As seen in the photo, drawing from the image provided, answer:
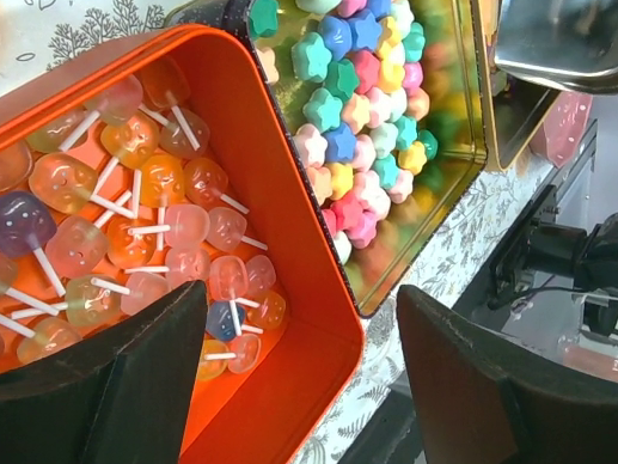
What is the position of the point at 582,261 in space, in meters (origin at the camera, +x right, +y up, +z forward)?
(0.307, -0.033, 0.524)

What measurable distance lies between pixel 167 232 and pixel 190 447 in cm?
11.8

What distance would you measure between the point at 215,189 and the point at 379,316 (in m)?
0.20

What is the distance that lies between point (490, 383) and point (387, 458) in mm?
396

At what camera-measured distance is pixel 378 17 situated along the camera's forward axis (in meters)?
0.27

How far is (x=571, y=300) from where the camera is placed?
0.87 metres

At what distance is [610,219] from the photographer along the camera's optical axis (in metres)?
0.53

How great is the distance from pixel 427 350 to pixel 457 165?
25.4 centimetres

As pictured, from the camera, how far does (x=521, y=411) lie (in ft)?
0.21

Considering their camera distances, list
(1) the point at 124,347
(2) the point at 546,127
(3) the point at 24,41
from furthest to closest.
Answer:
(2) the point at 546,127, (3) the point at 24,41, (1) the point at 124,347

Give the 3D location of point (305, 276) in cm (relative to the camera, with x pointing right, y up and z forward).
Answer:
(-0.2, -2.3, 24.5)

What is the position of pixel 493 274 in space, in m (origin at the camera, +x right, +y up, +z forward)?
(0.209, -0.048, 0.532)

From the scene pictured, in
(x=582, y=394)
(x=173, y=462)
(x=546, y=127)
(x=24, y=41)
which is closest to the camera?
(x=582, y=394)

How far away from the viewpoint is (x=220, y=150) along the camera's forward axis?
21.7 centimetres

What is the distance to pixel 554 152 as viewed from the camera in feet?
1.91

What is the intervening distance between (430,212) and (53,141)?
0.746 feet

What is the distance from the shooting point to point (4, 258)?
6.38 inches

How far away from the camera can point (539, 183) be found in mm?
601

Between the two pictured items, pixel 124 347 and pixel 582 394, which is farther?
pixel 124 347

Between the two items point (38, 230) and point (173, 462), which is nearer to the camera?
point (173, 462)

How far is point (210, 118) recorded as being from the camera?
20.5 centimetres

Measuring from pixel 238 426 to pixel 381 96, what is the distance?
0.20 m

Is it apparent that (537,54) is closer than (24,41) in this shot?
No
